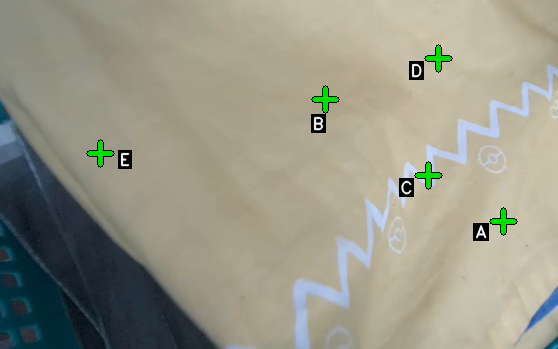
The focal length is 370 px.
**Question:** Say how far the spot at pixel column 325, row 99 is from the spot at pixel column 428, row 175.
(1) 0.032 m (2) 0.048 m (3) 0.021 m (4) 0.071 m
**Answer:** 2

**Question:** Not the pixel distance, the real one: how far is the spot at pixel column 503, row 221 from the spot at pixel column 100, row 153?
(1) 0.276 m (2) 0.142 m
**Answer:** 2

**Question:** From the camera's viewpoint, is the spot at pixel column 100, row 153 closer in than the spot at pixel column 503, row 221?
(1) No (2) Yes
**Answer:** 2

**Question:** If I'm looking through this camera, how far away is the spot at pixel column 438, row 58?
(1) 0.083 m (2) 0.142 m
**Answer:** 2

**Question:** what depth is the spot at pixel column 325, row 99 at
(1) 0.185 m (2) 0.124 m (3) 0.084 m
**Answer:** 2

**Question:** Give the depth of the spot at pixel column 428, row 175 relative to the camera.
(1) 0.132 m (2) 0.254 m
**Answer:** 1

